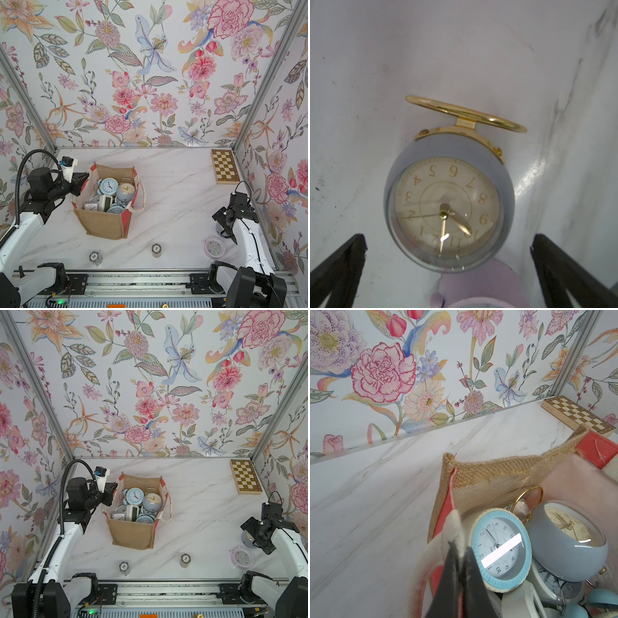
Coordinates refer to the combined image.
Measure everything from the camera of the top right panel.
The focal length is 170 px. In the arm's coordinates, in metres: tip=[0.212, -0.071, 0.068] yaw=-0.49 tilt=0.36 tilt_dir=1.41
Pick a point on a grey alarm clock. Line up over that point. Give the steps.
Grey alarm clock: at (447, 203)
Spot straight below the gripper: (451, 232)
Gap right in the picture ~ -0.002 m
Gap up in the picture ~ 0.017 m
Picture right, in the arm's axes = (cos(yaw), sin(yaw)) = (cos(-0.49), sin(-0.49)) = (0.882, -0.471)
Picture up, in the arm's axes = (-sin(yaw), cos(yaw)) = (0.471, 0.882)
Move = gap right * picture right + gap up * picture up = -0.002 * (0.882, -0.471) + 0.017 * (0.471, 0.882) = (0.006, 0.016) m
Target = tip + move = (0.212, -0.071) + (0.006, 0.016) = (0.218, -0.055) m
Distance to move = sqrt(0.006**2 + 0.016**2) = 0.017 m
Lined up before moving (within 0.02 m)? 0.017 < 0.02, so yes
